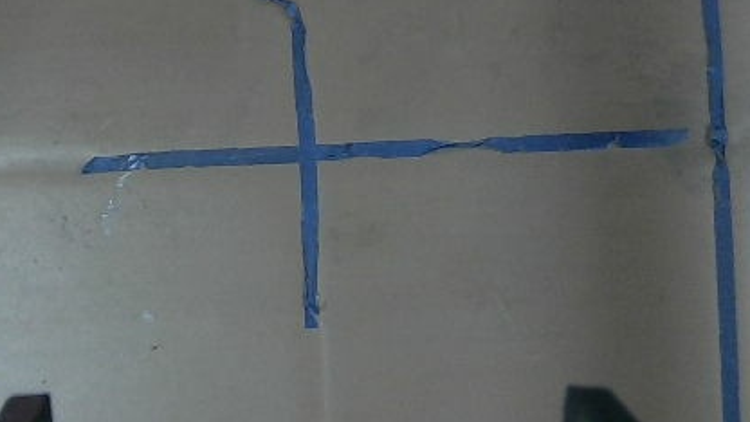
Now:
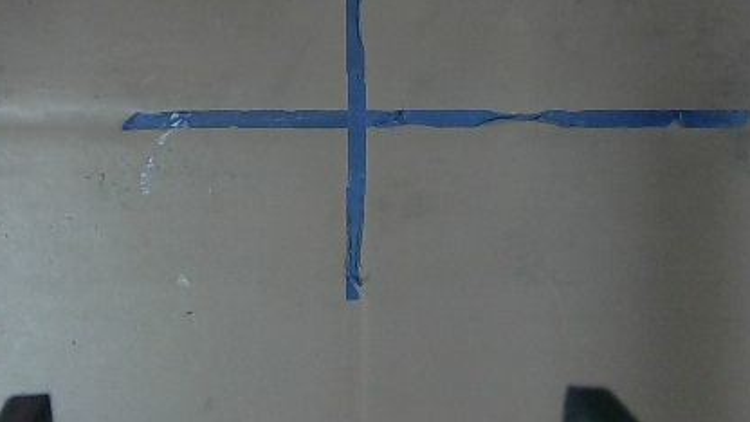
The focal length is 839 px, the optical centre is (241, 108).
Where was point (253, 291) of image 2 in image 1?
[214, 324]
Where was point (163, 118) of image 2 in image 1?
[120, 160]
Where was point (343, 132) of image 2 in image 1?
[295, 167]
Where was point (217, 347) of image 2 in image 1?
[182, 380]
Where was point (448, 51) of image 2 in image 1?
[390, 85]
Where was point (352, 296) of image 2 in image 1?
[310, 325]
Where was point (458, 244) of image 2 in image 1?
[410, 270]
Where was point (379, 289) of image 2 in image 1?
[336, 317]
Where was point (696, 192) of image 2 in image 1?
[636, 209]
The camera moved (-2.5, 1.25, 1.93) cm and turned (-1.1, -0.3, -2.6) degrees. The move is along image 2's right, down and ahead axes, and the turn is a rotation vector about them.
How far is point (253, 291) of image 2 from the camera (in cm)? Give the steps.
In image 1: (214, 324)
Lens distortion: small
Corrected for the turn = (214, 324) rotated by (1.1, 0.3, 2.6) degrees = (209, 306)
Disparity in x = 209 - 253 = -44 px
Pixels from centre = 209 - 241 = -32 px
Depth = (focal length * move right - pixels from centre * move ahead) / disparity = (839 * (-2.5) - (-32) * 1.93) / (-44) = (-2097.5 - (-61.76)) / (-44) = -2035.74 / (-44) = 46.3 cm
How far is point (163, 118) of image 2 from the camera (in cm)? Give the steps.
In image 1: (120, 160)
Lens distortion: small
Corrected for the turn = (120, 160) rotated by (1.1, 0.3, 2.6) degrees = (123, 138)
Disparity in x = 123 - 163 = -40 px
Pixels from centre = 123 - 241 = -118 px
Depth = (focal length * move right - pixels from centre * move ahead) / disparity = (839 * (-2.5) - (-118) * 1.93) / (-40) = (-2097.5 - (-227.74)) / (-40) = -1869.76 / (-40) = 46.7 cm
